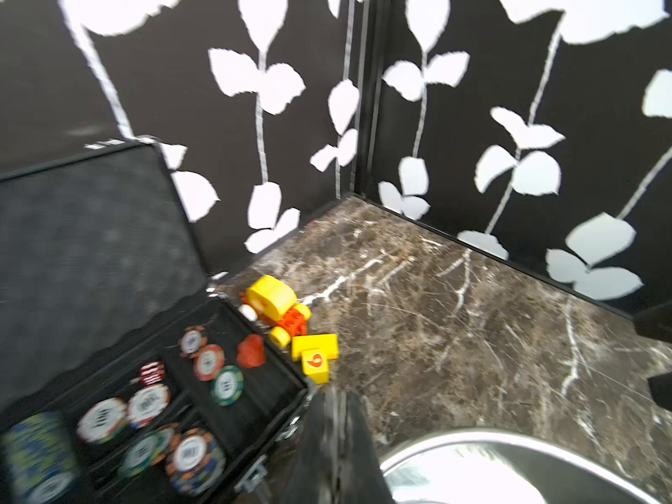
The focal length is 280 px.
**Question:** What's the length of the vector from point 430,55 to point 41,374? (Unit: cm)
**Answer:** 71.9

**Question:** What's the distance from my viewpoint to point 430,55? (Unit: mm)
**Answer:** 530

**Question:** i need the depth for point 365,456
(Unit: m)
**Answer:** 0.067

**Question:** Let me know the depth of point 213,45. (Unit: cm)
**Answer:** 35.3

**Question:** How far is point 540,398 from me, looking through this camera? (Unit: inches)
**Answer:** 14.0

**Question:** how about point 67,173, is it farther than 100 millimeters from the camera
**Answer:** yep

